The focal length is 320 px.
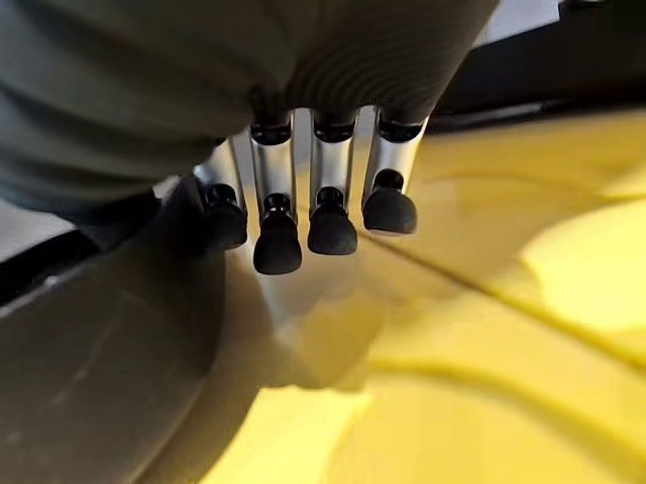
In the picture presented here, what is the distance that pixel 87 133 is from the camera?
0.171 ft

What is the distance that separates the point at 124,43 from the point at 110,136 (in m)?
0.016

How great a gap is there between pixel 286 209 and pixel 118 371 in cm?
7.1

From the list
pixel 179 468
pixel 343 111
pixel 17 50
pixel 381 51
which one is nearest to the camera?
pixel 17 50

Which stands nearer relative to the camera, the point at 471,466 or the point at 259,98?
the point at 259,98

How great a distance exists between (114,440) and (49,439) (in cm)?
1.8

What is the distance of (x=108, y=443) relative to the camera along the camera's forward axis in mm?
81

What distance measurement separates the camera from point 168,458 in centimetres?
12.5

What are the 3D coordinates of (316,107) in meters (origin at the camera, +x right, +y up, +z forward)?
(0.002, 0.038, 0.080)

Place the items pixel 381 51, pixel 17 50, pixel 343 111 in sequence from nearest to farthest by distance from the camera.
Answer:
pixel 17 50, pixel 381 51, pixel 343 111

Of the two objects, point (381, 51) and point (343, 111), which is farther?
point (343, 111)

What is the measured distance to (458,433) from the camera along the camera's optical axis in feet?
0.328

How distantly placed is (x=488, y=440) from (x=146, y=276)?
108mm

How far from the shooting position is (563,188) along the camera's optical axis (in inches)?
6.85

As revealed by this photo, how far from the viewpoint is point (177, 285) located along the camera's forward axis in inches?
3.65

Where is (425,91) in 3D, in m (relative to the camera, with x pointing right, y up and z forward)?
(0.029, 0.041, 0.079)

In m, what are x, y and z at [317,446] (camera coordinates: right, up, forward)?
(0.003, -0.066, 0.111)

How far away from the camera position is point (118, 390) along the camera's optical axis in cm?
7.8

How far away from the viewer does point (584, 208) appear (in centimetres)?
15.7

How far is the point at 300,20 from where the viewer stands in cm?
5.3

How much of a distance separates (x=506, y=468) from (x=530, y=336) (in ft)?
0.158
